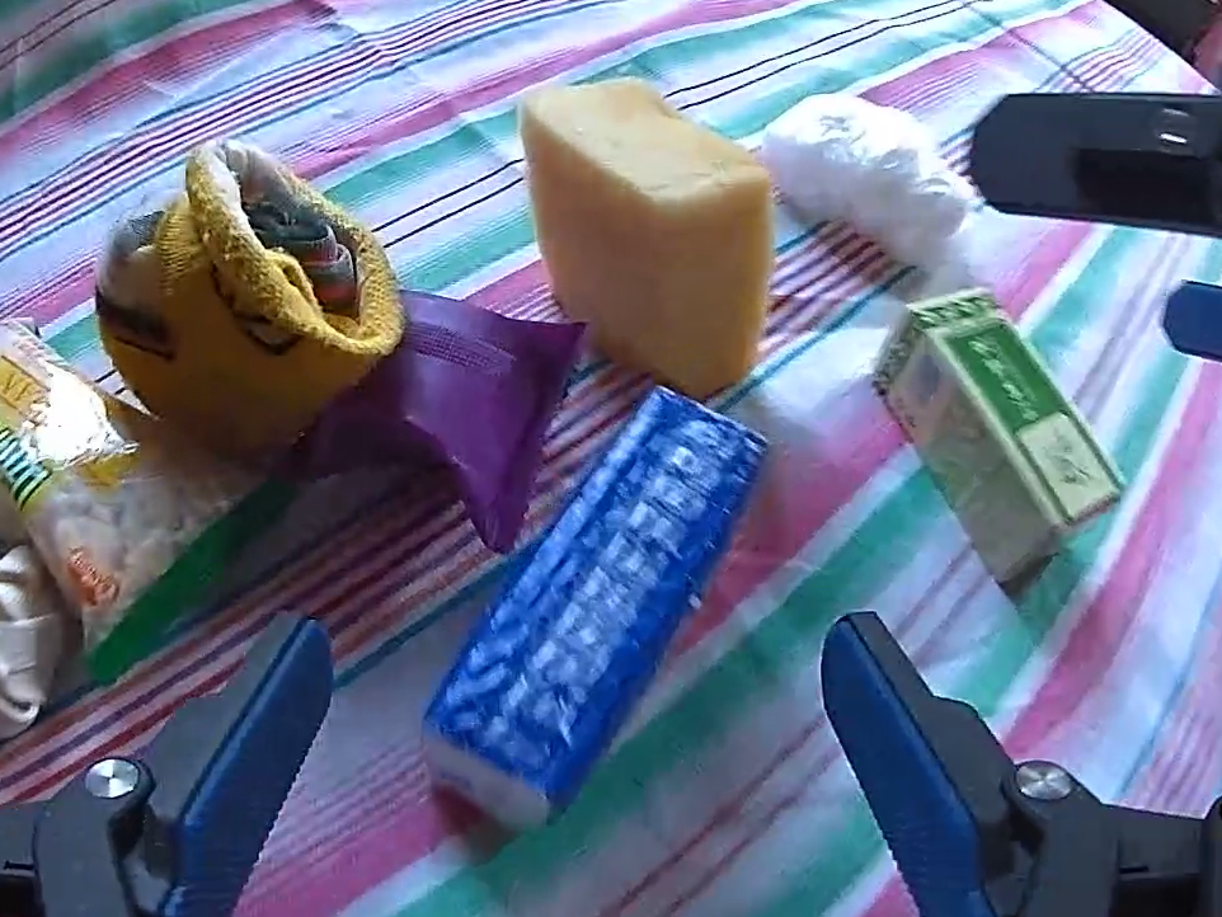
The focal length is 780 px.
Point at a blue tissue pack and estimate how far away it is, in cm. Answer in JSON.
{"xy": [539, 691], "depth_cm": 10.4}
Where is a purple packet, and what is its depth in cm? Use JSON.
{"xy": [468, 393], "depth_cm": 15.8}
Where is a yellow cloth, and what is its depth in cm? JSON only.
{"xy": [214, 329], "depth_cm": 14.3}
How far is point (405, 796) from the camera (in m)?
0.138
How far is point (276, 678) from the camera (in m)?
0.090
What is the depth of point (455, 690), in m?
0.103
